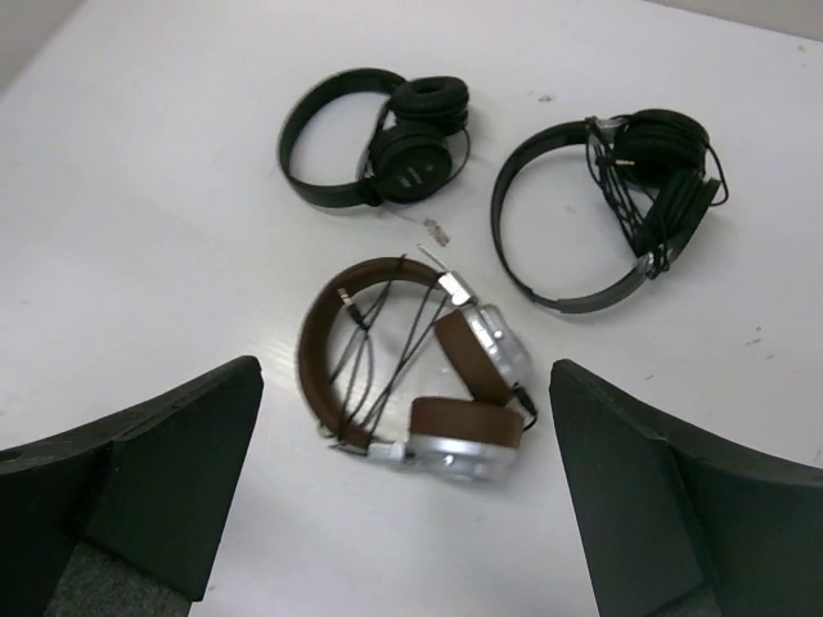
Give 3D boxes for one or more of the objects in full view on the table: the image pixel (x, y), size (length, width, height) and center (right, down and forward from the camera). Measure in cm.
- brown headphones: [480, 437]; [17.7, 13.9, 7.4]; [-0.1, 3.8, 36.2] cm
- black headphones: [660, 171]; [18.5, 15.8, 6.6]; [15.4, -7.2, 37.9] cm
- black headphones: [408, 158]; [17.5, 15.1, 6.6]; [-4.0, -15.5, 44.1] cm

